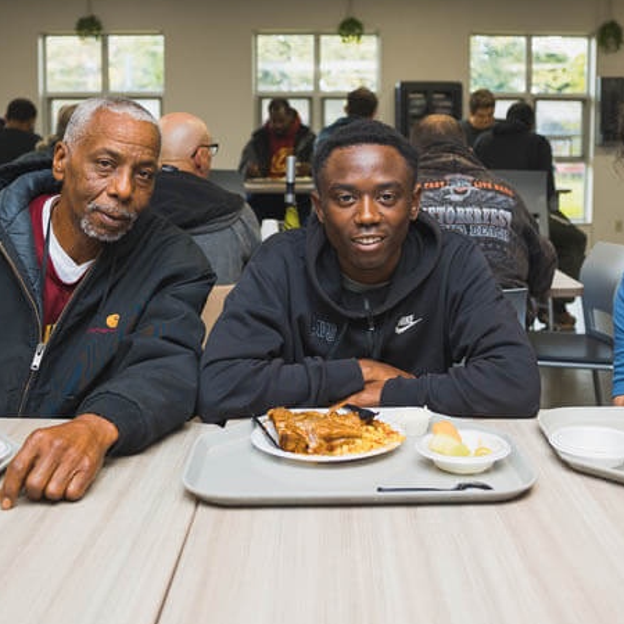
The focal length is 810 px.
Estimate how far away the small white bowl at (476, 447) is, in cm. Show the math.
Endpoints: (416, 451), (511, 451)
Real span ≈ 13.5 cm
Apparent span = 511 - 416 = 95 px
Depth = focal length · real span / apparent span = 810 · 13.5 / 95 = 115.1 cm
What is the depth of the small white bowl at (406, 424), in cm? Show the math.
Endpoints: (379, 416), (433, 416)
Real span ≈ 9.1 cm
Apparent span = 433 - 379 = 54 px
Depth = focal length · real span / apparent span = 810 · 9.1 / 54 = 136.5 cm
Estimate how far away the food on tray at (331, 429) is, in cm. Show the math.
Endpoints: (265, 434), (401, 433)
Real span ≈ 20.8 cm
Apparent span = √((401 - 265)² + (434 - 433)²) = 136 px
Depth = focal length · real span / apparent span = 810 · 20.8 / 136 = 123.9 cm
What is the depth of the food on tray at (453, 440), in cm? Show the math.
Endpoints: (430, 447), (469, 447)
Real span ≈ 5.6 cm
Apparent span = 469 - 430 = 39 px
Depth = focal length · real span / apparent span = 810 · 5.6 / 39 = 116.3 cm
